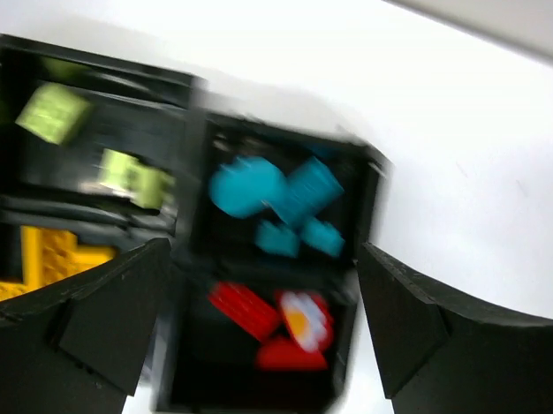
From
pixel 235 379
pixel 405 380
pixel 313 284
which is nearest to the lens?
pixel 405 380

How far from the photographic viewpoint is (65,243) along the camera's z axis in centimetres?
30.2

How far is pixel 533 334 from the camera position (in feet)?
0.156

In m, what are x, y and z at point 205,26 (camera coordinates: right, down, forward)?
(-0.069, -0.175, 0.335)

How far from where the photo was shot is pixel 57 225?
9.73 inches

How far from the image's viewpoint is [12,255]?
306 mm

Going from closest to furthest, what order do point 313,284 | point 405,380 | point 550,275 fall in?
1. point 405,380
2. point 313,284
3. point 550,275

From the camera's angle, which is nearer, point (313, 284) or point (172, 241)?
point (172, 241)

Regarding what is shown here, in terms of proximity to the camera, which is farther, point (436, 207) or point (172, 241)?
point (436, 207)

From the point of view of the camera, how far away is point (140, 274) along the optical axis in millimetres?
120

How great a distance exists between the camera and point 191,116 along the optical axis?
0.868 feet

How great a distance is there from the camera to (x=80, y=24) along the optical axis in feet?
1.041

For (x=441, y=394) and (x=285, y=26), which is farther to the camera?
(x=285, y=26)

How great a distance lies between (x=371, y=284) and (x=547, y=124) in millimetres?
412

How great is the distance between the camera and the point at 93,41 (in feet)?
1.049

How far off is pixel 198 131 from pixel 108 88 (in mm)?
110

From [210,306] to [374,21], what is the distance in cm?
34.0

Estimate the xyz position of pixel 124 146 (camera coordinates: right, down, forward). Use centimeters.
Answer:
(-14.2, -5.7, 32.5)

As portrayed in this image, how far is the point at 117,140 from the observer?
32.3 cm

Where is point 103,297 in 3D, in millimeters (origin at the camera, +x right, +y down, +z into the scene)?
(-47, 25, 94)

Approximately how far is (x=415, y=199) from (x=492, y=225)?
0.102m

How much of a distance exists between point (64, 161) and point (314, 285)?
0.824ft

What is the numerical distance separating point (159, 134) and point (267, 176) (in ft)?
0.366
